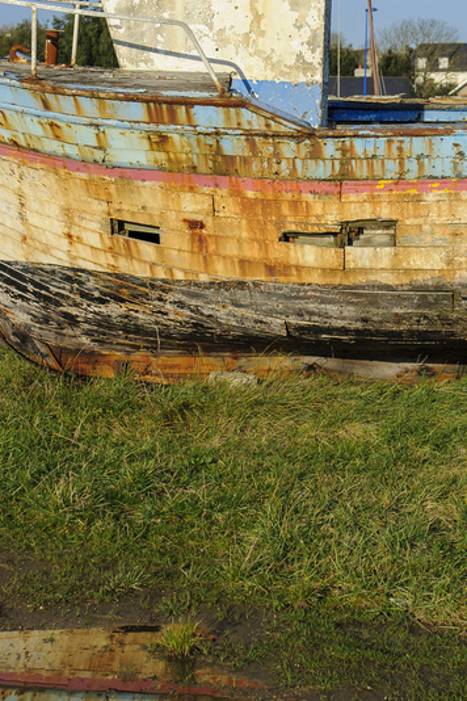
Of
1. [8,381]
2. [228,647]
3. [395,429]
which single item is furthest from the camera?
[8,381]

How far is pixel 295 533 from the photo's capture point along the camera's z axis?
5.10 m

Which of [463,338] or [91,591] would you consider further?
[463,338]

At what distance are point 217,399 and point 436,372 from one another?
5.99ft

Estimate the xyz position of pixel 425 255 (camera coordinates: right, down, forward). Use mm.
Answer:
(1403, -695, 7587)

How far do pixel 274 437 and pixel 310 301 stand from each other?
1.54m

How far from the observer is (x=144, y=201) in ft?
25.1

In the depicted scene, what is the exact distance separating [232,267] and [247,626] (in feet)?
12.0

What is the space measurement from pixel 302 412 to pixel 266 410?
0.24 meters

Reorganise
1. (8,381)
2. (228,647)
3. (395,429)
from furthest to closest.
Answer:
(8,381) > (395,429) > (228,647)

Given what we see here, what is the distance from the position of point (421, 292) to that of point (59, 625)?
402 cm

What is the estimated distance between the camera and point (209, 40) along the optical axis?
8534 mm

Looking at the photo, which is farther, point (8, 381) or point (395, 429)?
point (8, 381)

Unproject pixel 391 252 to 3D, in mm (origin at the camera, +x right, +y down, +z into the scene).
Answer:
(1152, -713, 7586)

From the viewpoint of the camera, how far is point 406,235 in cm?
755

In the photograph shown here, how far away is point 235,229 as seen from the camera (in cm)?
763

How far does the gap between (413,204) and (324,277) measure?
0.84m

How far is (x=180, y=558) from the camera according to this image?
5.13 meters

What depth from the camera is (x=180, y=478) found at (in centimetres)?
589

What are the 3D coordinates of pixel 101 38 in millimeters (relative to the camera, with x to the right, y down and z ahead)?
(-4032, -9566, 32334)

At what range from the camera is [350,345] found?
7.93 meters

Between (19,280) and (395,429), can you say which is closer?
(395,429)

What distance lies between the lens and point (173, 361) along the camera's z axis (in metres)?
8.17
